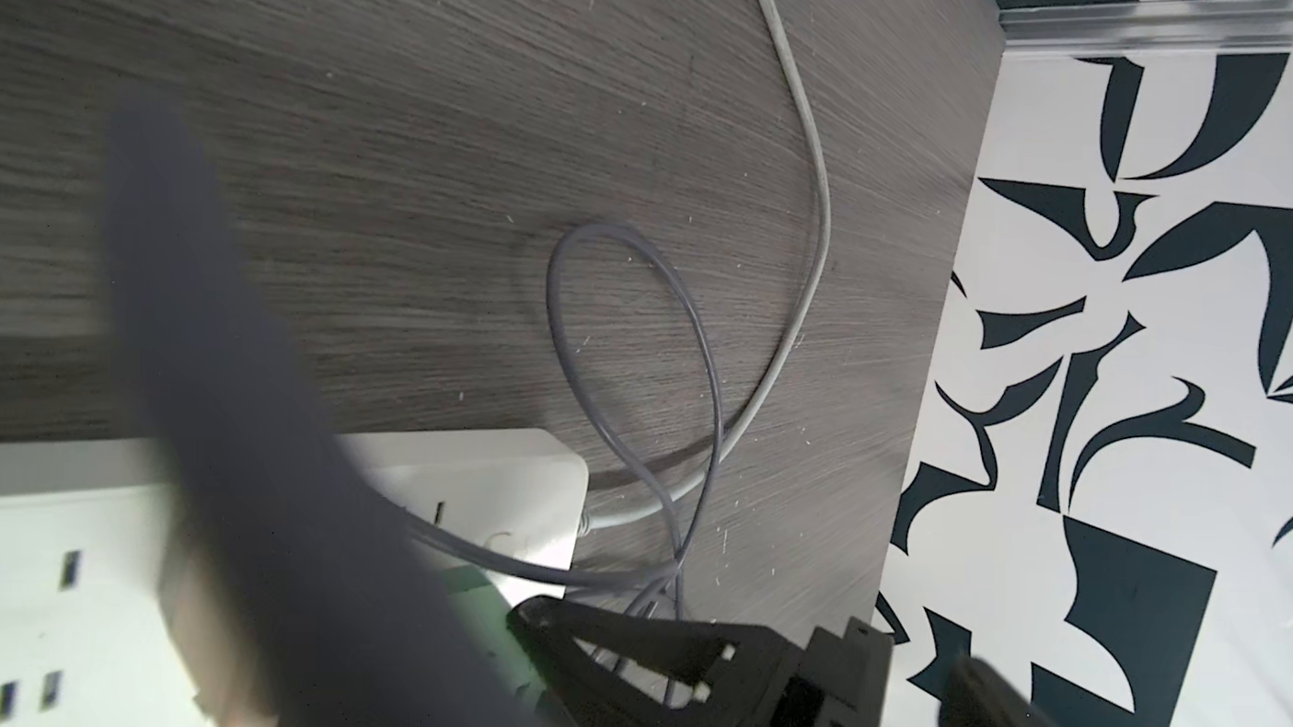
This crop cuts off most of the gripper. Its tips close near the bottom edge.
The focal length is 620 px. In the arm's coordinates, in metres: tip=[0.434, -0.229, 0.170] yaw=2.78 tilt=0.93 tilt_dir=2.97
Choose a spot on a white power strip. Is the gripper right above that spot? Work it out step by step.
White power strip: at (22, 709)
Spot straight below the gripper: (289, 436)
Gap right in the picture: about -0.065 m
Gap up in the picture: about -0.024 m
Picture right, in the arm's axes = (cos(yaw), sin(yaw)) = (cos(2.78), sin(2.78)) = (-0.935, 0.354)
Picture up, in the arm's axes = (-sin(yaw), cos(yaw)) = (-0.354, -0.935)
Move = gap right * picture right + gap up * picture up = -0.065 * (-0.935, 0.354) + (-0.024) * (-0.354, -0.935) = (0.069, -0.001) m
New position = tip + move = (0.434, -0.229) + (0.069, -0.001) = (0.503, -0.230) m
Distance to move = sqrt(0.069^2 + (-0.001)^2) = 0.069 m
Lined up (within 0.02 m)? 0.069 >= 0.02, so no
